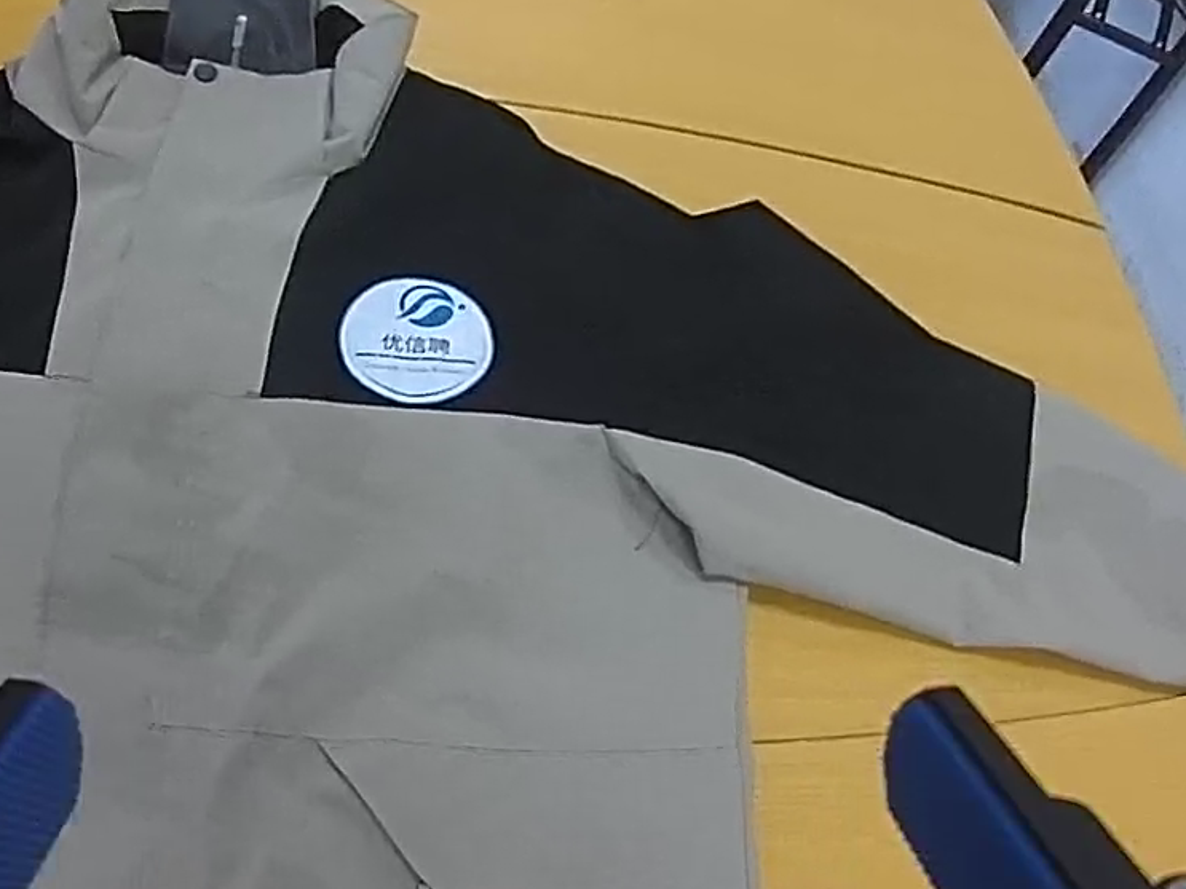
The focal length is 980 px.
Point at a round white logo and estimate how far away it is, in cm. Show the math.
Position in the image: (417, 342)
Edge pixels: (337, 341), (495, 341)
Apparent size = 495 - 337 = 158 px
Actual size ~ 7.7 cm
Distance = focal length * actual size / apparent size = 980 * 7.7 / 158 = 47.8 cm
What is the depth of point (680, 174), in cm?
58.1
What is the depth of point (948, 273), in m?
0.590
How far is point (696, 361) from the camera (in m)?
0.493
